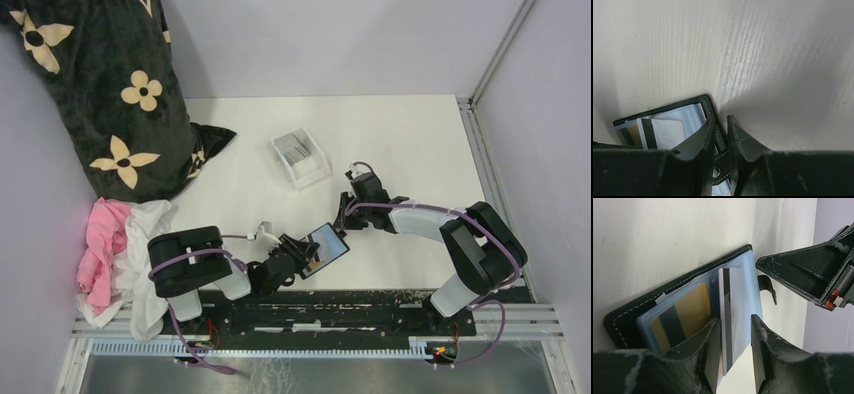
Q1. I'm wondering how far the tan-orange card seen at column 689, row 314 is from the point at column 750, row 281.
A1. 9.2cm

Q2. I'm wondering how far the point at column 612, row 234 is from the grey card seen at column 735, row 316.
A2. 11.2cm

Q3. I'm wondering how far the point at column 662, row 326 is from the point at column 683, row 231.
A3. 6.3cm

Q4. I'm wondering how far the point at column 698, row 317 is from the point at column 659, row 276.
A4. 3.8cm

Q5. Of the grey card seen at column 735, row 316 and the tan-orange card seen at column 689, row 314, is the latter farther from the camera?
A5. no

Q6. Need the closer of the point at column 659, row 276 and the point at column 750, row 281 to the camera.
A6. the point at column 659, row 276

